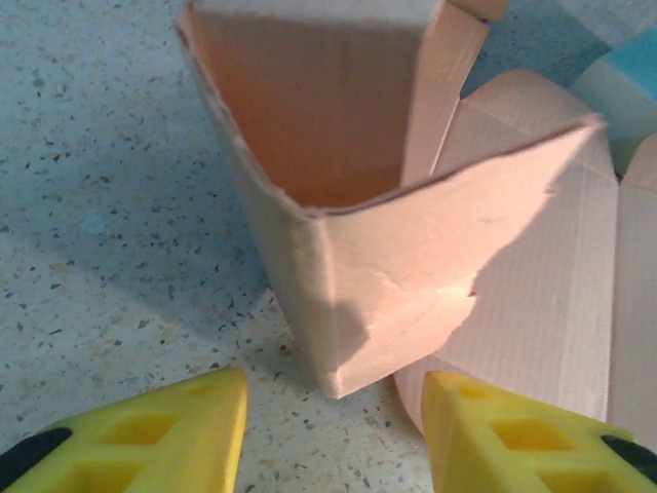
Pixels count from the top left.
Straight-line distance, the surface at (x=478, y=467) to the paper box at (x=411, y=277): 0.03 m.
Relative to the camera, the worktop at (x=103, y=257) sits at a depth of 0.13 m.
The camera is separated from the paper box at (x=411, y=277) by 0.07 m.
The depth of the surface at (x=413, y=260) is 0.07 m.
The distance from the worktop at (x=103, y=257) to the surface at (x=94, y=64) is 0.09 m.
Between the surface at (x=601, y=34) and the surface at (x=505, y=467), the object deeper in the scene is the surface at (x=601, y=34).
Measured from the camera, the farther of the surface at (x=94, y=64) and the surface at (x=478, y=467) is the surface at (x=94, y=64).
